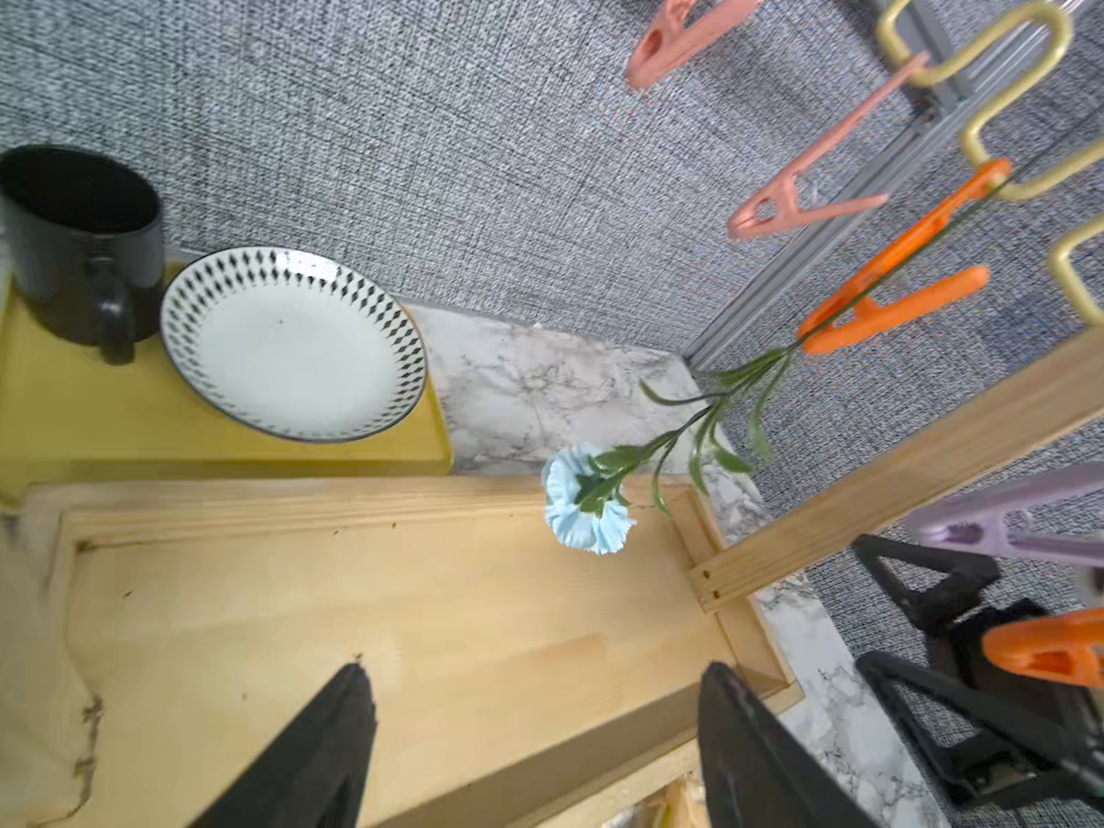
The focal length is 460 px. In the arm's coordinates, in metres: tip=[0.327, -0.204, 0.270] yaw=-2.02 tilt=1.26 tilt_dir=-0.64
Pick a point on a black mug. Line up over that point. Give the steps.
Black mug: pixel (81, 211)
Where the gripper would land: (296, 800)
Gap right in the image ≈ -0.244 m
Gap up in the image ≈ 0.288 m
Image right, in the arm's axes = (cos(yaw), sin(yaw)) = (cos(-2.02), sin(-2.02)) = (-0.434, -0.901)
Image up, in the arm's axes = (-sin(yaw), cos(yaw)) = (0.901, -0.434)
Move = gap right * image right + gap up * image up = -0.244 * (-0.434, -0.901) + 0.288 * (0.901, -0.434) = (0.365, 0.095) m
Target = tip + move = (0.327, -0.204) + (0.365, 0.095) = (0.692, -0.109) m
Length of the move = sqrt(0.365^2 + 0.095^2) = 0.377 m
Lined up already (within 0.02 m)? 0.377 >= 0.02, so no
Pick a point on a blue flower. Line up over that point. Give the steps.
Blue flower: pixel (583, 530)
Where the gripper would land: (296, 800)
Gap right in the image ≈ 0.117 m
Gap up in the image ≈ 0.130 m
Image right, in the arm's axes = (cos(yaw), sin(yaw)) = (cos(-2.02), sin(-2.02)) = (-0.434, -0.901)
Image up, in the arm's axes = (-sin(yaw), cos(yaw)) = (0.901, -0.434)
Move = gap right * image right + gap up * image up = 0.117 * (-0.434, -0.901) + 0.130 * (0.901, -0.434) = (0.066, -0.162) m
Target = tip + move = (0.327, -0.204) + (0.066, -0.162) = (0.393, -0.366) m
Length of the move = sqrt(0.066^2 + (-0.162)^2) = 0.175 m
Lined up already (within 0.02 m)? 0.175 >= 0.02, so no
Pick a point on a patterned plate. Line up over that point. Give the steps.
Patterned plate: pixel (288, 340)
Where the gripper would land: (296, 800)
Gap right in the image ≈ -0.104 m
Gap up in the image ≈ 0.302 m
Image right, in the arm's axes = (cos(yaw), sin(yaw)) = (cos(-2.02), sin(-2.02)) = (-0.434, -0.901)
Image up, in the arm's axes = (-sin(yaw), cos(yaw)) = (0.901, -0.434)
Move = gap right * image right + gap up * image up = -0.104 * (-0.434, -0.901) + 0.302 * (0.901, -0.434) = (0.317, -0.037) m
Target = tip + move = (0.327, -0.204) + (0.317, -0.037) = (0.644, -0.241) m
Length of the move = sqrt(0.317^2 + (-0.037)^2) = 0.319 m
Lined up already (within 0.02 m)? 0.319 >= 0.02, so no
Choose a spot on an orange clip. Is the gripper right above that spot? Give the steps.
Orange clip: pixel (1043, 648)
Where the gripper would land: (296, 800)
Gap right in the image ≈ 0.267 m
Gap up in the image ≈ 0.045 m
Image right, in the arm's axes = (cos(yaw), sin(yaw)) = (cos(-2.02), sin(-2.02)) = (-0.434, -0.901)
Image up, in the arm's axes = (-sin(yaw), cos(yaw)) = (0.901, -0.434)
Move = gap right * image right + gap up * image up = 0.267 * (-0.434, -0.901) + 0.045 * (0.901, -0.434) = (-0.075, -0.260) m
Target = tip + move = (0.327, -0.204) + (-0.075, -0.260) = (0.252, -0.464) m
Length of the move = sqrt((-0.075)^2 + (-0.260)^2) = 0.271 m
Lined up (within 0.02 m)? 0.271 >= 0.02, so no
